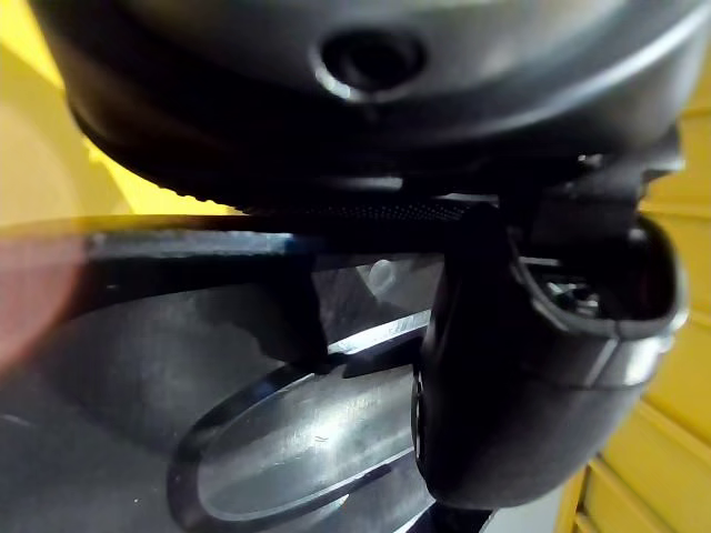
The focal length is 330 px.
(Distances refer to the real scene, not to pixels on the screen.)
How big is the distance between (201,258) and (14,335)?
0.111 ft

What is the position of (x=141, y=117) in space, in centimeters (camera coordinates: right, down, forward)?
(-3.4, -2.4, 4.9)

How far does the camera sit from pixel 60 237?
0.184ft

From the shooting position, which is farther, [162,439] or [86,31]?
[162,439]

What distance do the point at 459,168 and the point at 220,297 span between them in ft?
0.182

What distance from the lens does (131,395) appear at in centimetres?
7.3

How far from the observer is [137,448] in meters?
0.078

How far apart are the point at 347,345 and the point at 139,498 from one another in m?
0.066

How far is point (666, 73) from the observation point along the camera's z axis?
41 mm

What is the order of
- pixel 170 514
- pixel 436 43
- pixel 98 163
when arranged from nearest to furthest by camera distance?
pixel 436 43, pixel 98 163, pixel 170 514

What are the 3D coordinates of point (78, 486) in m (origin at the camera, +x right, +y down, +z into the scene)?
(-0.068, 0.047, 0.075)

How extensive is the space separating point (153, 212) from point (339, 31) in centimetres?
5.4

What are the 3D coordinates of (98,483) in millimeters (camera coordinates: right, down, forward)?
(-64, 48, 77)

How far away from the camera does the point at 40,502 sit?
0.072 meters

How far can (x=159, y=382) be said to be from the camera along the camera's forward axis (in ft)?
0.244

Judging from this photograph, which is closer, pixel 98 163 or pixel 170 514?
pixel 98 163

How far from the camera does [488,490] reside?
75 millimetres

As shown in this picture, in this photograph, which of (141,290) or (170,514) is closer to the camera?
(141,290)

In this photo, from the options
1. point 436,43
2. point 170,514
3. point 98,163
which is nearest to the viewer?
point 436,43

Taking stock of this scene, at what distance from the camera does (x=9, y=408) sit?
6.2 centimetres

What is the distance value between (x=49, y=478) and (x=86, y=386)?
2.5 cm

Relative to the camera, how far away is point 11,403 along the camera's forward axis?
6.1 cm
